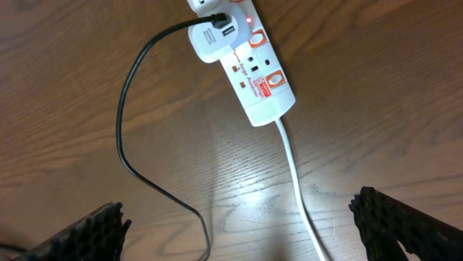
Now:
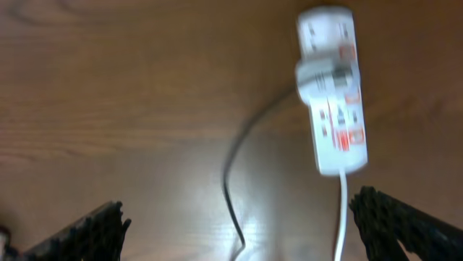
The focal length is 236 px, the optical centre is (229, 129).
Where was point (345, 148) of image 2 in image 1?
[267, 94]
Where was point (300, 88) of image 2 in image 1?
[196, 50]
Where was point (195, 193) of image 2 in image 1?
[157, 177]
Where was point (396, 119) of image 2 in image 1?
[316, 48]
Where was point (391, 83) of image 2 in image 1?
[298, 11]
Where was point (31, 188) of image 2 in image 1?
[28, 210]
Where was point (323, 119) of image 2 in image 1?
[236, 72]
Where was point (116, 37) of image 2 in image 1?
[37, 54]
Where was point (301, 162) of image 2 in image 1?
[238, 119]
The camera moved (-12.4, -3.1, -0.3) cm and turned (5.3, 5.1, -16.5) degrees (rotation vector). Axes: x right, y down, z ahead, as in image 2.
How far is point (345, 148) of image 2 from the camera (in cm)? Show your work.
In image 1: (267, 94)
Lens distortion: small
Corrected for the turn = (267, 94) rotated by (-5.3, -5.1, 16.5) degrees = (251, 125)
Shift in x = 251 - 345 = -94 px
Pixels from centre = 251 - 229 = 22 px
Depth = (focal length * move right - pixels from centre * move ahead) / shift = (236 * (-12.4) - 22 * (-0.3)) / (-94) = (-2926.4 - (-6.6)) / (-94) = -2919.8 / (-94) = 31.1 cm
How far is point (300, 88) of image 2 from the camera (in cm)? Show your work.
In image 1: (196, 50)
Lens distortion: small
Corrected for the turn = (196, 50) rotated by (-5.3, -5.1, 16.5) degrees = (196, 64)
Shift in x = 196 - 300 = -104 px
Pixels from centre = 196 - 229 = -33 px
Depth = (focal length * move right - pixels from centre * move ahead) / shift = (236 * (-12.4) - (-33) * (-0.3)) / (-104) = (-2926.4 - 9.9) / (-104) = -2936.3 / (-104) = 28.2 cm
